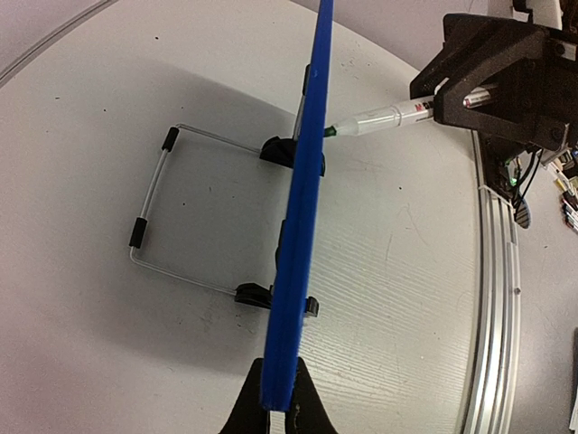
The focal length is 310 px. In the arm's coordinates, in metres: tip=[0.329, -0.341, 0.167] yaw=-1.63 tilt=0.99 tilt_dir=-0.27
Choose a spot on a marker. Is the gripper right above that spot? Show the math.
Marker: at (410, 112)
Going straight down, the gripper lands at: (222, 366)
Gap right in the picture ≈ 0.042 m
Gap up in the picture ≈ 0.090 m
Picture right, in the arm's axes = (cos(yaw), sin(yaw)) = (cos(-1.63), sin(-1.63)) = (-0.059, -0.998)
Picture up, in the arm's axes = (-sin(yaw), cos(yaw)) = (0.998, -0.059)
Move = gap right × picture right + gap up × picture up = 0.042 × (-0.059, -0.998) + 0.090 × (0.998, -0.059) = (0.087, -0.047) m
Target = tip + move = (0.329, -0.341) + (0.087, -0.047) = (0.416, -0.388) m
Distance to move = √(0.087² + (-0.047)²) = 0.099 m
Lined up (within 0.02 m)? 0.099 ≥ 0.02, so no
